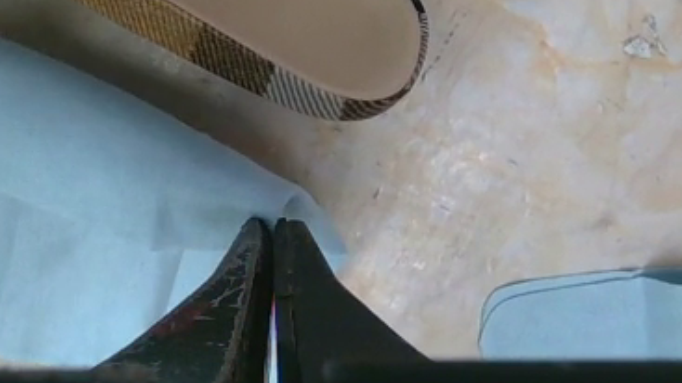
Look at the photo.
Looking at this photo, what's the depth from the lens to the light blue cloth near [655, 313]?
0.206 m.
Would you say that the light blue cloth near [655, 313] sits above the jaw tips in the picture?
No.
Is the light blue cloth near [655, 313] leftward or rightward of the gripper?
Right.
